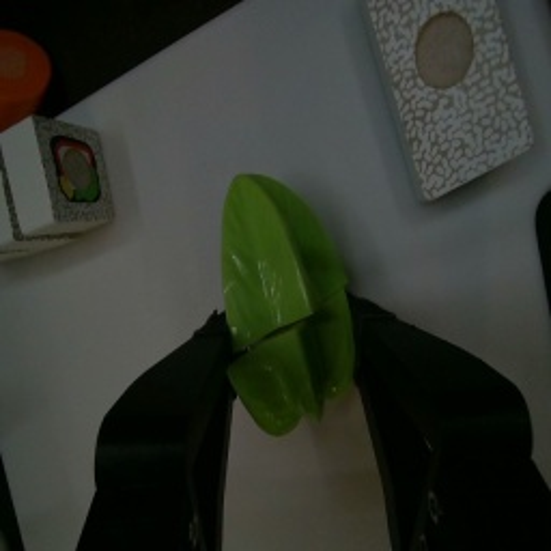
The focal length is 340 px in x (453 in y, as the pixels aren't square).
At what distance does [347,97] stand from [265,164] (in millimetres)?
42

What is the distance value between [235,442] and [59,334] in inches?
4.87

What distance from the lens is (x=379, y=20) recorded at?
0.124 metres

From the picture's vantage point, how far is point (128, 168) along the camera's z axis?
0.180m

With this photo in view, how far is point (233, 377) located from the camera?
11.2cm

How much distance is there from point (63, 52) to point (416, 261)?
203 millimetres

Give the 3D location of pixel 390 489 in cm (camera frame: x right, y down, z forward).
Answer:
(3.5, 4.9, 10.2)

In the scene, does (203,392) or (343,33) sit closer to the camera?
(203,392)

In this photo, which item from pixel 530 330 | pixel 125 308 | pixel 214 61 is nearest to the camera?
pixel 530 330

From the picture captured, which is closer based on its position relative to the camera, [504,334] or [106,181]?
[504,334]

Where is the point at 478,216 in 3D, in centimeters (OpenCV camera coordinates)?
(8.1, -1.8, 13.4)

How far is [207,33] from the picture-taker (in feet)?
0.523

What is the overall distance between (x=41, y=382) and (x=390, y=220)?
22.5 centimetres

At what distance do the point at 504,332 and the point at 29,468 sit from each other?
291mm

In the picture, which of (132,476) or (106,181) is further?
(106,181)

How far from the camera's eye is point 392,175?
0.142m

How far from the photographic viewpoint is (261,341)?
4.33 inches

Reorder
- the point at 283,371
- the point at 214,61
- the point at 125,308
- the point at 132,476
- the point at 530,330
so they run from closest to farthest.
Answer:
the point at 132,476 < the point at 283,371 < the point at 530,330 < the point at 214,61 < the point at 125,308

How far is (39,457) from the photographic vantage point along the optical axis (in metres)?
0.226

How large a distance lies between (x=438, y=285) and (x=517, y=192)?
3.9cm

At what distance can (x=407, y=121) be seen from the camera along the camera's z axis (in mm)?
125

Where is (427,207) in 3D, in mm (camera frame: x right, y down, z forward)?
(63, -21, 139)

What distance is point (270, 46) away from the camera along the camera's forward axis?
151 mm
